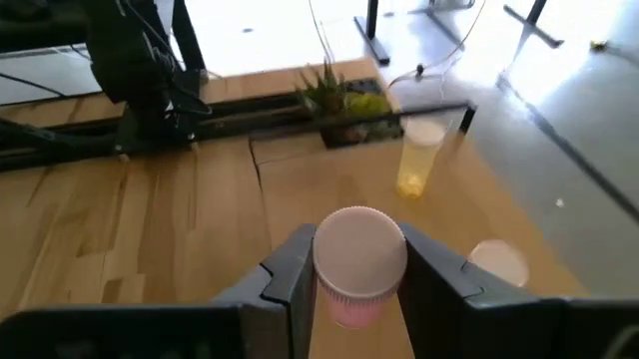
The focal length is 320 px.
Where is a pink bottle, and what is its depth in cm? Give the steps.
Location: (360, 257)
Edge pixels: (318, 279), (406, 250)
Size in the image = √((406 - 318)² + (279 - 250)²) = 93 px
Physical size ≈ 2.5 cm
Distance from the camera = focal length × physical size / size in the image = 320 × 2.5 / 93 = 8.6 cm
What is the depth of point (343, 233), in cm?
8.7
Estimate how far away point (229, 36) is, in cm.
261.1
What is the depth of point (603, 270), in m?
1.26
